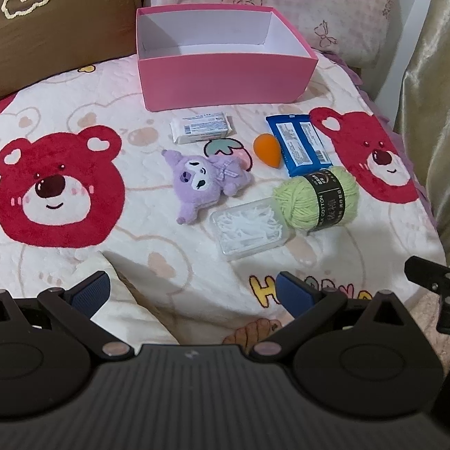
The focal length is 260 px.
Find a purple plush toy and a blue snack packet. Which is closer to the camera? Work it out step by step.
Purple plush toy: pixel (200, 178), depth ≈ 32.4 cm
Blue snack packet: pixel (304, 152), depth ≈ 36.0 cm
Depths: 32.4 < 36.0
Answer: purple plush toy
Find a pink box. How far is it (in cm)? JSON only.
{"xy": [192, 55], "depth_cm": 30.5}
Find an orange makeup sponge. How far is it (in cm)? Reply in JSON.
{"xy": [267, 150], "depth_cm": 35.5}
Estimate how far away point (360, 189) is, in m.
0.35
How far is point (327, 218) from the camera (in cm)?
28.6
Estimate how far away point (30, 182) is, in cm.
35.2
